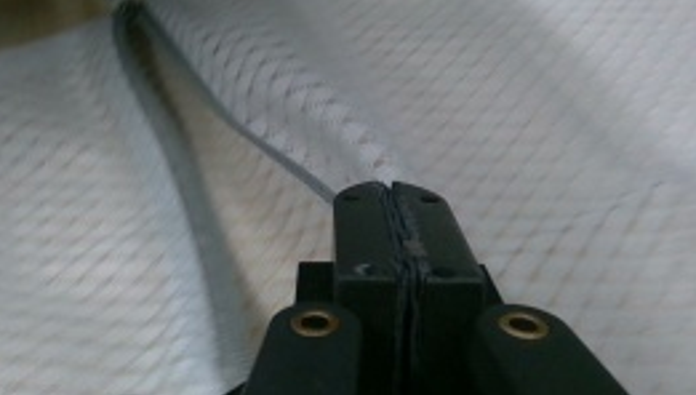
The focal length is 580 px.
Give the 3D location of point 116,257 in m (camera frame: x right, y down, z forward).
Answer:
(-0.058, 0.015, 0.142)

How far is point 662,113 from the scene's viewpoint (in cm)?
15.7

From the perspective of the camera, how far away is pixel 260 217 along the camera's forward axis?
0.452 ft

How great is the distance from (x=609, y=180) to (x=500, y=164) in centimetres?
2.7

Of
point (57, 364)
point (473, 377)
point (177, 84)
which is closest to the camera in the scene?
point (473, 377)

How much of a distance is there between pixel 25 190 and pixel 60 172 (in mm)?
10

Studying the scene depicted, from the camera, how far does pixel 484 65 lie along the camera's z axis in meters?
0.171

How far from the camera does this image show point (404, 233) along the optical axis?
9.1 cm

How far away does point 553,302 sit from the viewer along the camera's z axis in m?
0.128

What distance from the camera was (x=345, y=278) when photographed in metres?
0.078

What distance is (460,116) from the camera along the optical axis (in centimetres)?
16.1

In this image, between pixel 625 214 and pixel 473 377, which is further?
pixel 625 214

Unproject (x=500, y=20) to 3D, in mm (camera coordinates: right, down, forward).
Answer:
(48, -56, 182)

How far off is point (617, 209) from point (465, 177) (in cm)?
3.6

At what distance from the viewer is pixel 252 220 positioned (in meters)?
0.138

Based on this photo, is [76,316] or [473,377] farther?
[76,316]

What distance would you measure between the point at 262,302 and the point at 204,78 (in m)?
0.086

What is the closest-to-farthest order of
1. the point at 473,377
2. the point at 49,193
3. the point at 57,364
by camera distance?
the point at 473,377, the point at 57,364, the point at 49,193

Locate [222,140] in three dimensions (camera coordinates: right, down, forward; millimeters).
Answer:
(-36, -16, 162)

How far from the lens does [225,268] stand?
0.138 m

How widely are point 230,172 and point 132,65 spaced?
0.059m

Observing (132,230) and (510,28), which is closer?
(132,230)
